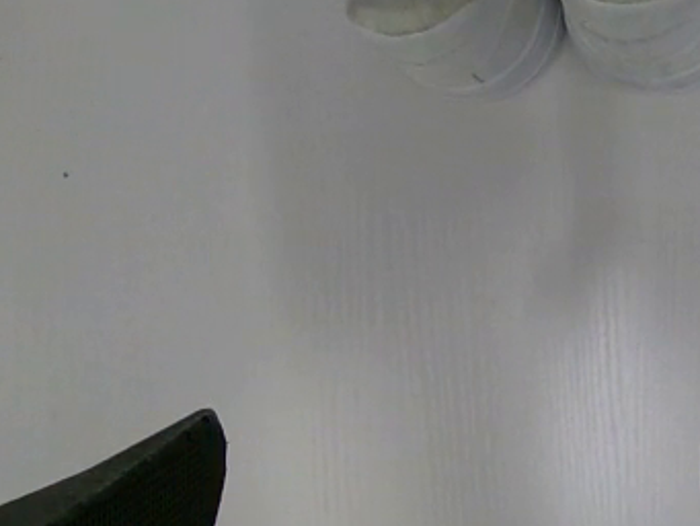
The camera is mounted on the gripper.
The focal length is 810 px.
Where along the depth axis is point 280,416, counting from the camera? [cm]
I'd say 40.6 cm.
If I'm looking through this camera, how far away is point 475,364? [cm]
Its depth is about 36.3 cm.
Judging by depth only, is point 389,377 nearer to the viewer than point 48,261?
yes
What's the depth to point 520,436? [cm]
Close to 35.7 cm.
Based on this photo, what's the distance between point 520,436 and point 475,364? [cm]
That's roughly 3.9 cm.
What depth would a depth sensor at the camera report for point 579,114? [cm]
Around 33.6 cm.
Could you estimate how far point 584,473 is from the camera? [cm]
34.7 cm.
